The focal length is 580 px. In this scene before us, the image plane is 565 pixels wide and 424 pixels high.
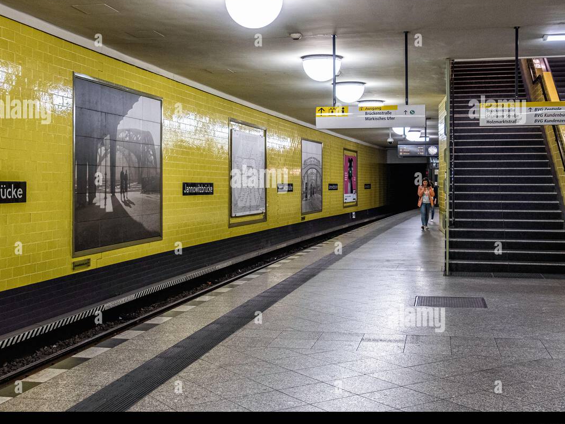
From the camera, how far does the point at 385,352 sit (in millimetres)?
4718

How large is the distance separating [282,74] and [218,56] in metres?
1.67

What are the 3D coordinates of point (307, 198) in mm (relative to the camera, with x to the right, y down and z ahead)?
(715, -396, 16445)

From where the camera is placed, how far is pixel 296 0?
5343mm

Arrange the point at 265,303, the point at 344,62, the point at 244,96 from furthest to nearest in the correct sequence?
1. the point at 244,96
2. the point at 344,62
3. the point at 265,303

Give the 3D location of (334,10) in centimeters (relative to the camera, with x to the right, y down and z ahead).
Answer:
(51, -198, 568)

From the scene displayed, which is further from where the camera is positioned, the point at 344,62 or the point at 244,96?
the point at 244,96

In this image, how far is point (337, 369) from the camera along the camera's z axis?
4.31 m

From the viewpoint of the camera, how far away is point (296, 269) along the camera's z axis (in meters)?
9.73

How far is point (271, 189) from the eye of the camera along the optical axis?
44.4 feet

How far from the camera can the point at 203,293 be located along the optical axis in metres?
7.76

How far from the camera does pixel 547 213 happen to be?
961 cm

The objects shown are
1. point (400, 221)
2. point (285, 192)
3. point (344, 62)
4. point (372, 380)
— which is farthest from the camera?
point (400, 221)

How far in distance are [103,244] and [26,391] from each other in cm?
304

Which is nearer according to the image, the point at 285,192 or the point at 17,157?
the point at 17,157

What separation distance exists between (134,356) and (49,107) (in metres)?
2.80

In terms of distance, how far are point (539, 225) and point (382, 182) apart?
20.1m

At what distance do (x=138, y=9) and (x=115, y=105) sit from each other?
187cm

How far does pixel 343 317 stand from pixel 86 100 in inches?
148

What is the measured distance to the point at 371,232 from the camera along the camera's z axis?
1658cm

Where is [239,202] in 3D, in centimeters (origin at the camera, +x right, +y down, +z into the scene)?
(-87, -18, 1154)

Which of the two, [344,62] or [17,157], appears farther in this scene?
[344,62]

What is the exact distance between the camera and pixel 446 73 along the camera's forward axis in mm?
8326
